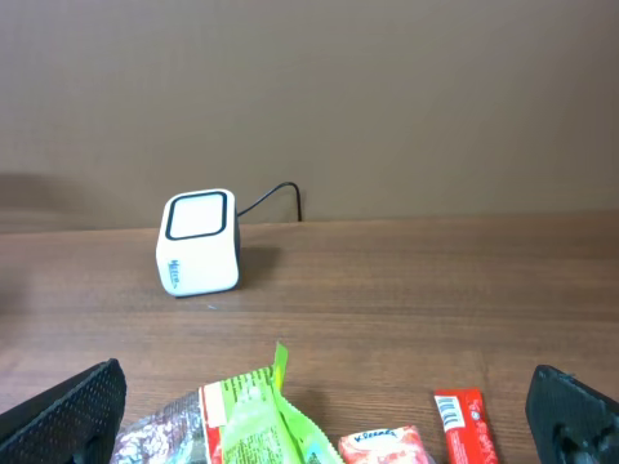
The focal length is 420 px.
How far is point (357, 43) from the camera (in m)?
0.526
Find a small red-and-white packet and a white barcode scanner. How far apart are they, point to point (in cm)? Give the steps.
Small red-and-white packet: pixel (383, 445), depth ≈ 26.0 cm
White barcode scanner: pixel (199, 242), depth ≈ 47.3 cm
Offset across the image ≈ 21.6 cm
Depth offset = 47.3 − 26.0 = 21.3 cm
Distance = √(offset across the image² + depth offset²) = √(21.6² + 21.3²) = 30.3 cm
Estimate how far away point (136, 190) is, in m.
0.671
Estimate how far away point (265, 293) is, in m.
0.477
